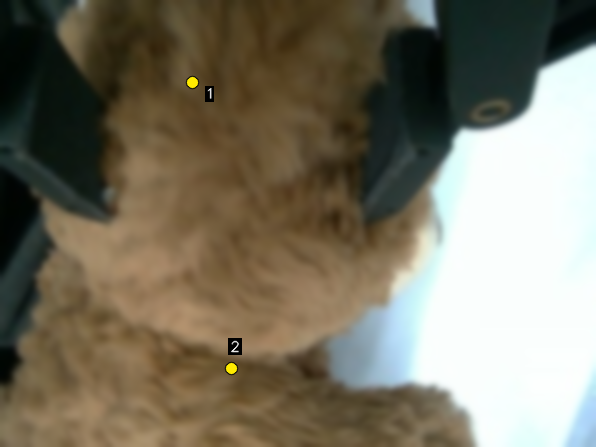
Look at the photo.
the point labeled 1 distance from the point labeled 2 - 85 millimeters
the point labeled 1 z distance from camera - 84 millimeters
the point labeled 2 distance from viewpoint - 127 millimeters
